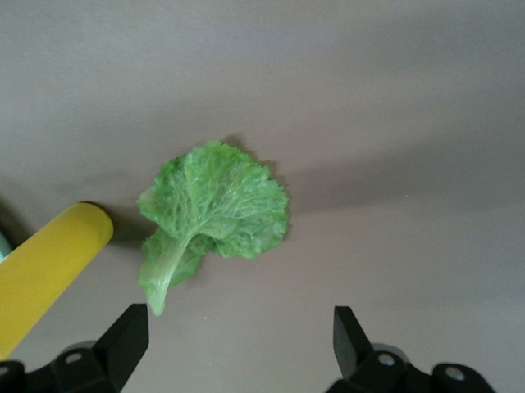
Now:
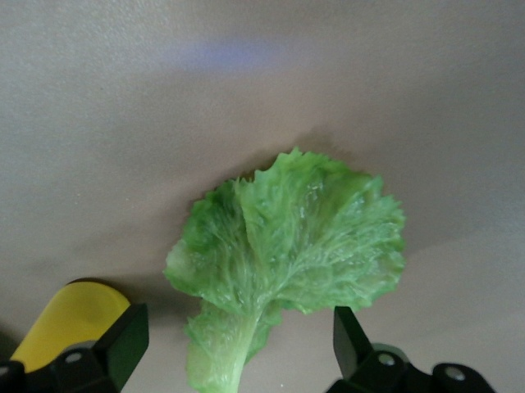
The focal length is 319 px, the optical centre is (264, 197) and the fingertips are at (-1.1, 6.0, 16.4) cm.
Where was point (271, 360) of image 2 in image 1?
[199, 293]
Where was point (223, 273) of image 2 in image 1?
[172, 211]
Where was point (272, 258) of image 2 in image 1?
[198, 202]
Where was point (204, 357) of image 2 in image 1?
[151, 266]
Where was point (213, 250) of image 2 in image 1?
[170, 196]
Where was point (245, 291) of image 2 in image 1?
[182, 224]
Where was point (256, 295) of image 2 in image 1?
[188, 227]
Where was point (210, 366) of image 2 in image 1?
[153, 272]
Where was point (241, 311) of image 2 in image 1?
[177, 236]
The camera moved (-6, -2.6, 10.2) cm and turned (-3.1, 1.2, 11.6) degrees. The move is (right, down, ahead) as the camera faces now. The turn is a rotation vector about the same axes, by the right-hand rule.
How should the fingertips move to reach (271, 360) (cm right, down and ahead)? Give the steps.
Same point in image 1: (199, 293)
Lens distortion: small
Corrected for the turn = (199, 293) rotated by (3.1, -1.2, -11.6) degrees = (212, 286)
Shift in y = 286 − 360 = -74 px
Pixels from centre = 286 − 197 = 89 px
Depth = (focal length × move down − pixels from centre × move ahead) ÷ shift = (319 × (-2.6) − 89 × 10.2) ÷ (-74) = (-829.4 − 907.8) ÷ (-74) = -1737.2 ÷ (-74) = 23.5 cm
Right of the camera = (x − centre x) × depth ÷ focal length = (271 − 264) × 23.5 ÷ 319 = 0.5 cm
Down from the camera = (y − centre y) × depth ÷ focal length = (360 − 197) × 23.5 ÷ 319 = 12.0 cm
Offset = (right, down, depth) − fingertips = (0.5, 12.0, 23.5) − (-1.1, 6.0, 16.4) = (1.6, 6.0, 7.1) cm
Between the fingers? no
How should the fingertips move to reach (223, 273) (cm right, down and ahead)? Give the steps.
Same point in image 1: (172, 211)
Lens distortion: small
Corrected for the turn = (172, 211) rotated by (3.1, -1.2, -11.6) degrees = (168, 213)
Shift in y = 213 − 273 = -60 px
Pixels from centre = 213 − 197 = 16 px
Depth = (focal length × move down − pixels from centre × move ahead) ÷ shift = (319 × (-2.6) − 16 × 10.2) ÷ (-60) = (-829.4 − 163.2) ÷ (-60) = -992.6 ÷ (-60) = 16.5 cm
Right of the camera = (x − centre x) × depth ÷ focal length = (223 − 264) × 16.5 ÷ 319 = -2.1 cm
Down from the camera = (y − centre y) × depth ÷ focal length = (273 − 197) × 16.5 ÷ 319 = 3.9 cm
Offset = (right, down, depth) − fingertips = (-2.1, 3.9, 16.5) − (-1.1, 6.0, 16.4) = (-1.0, -2.1, 0.1) cm
Between the fingers? no
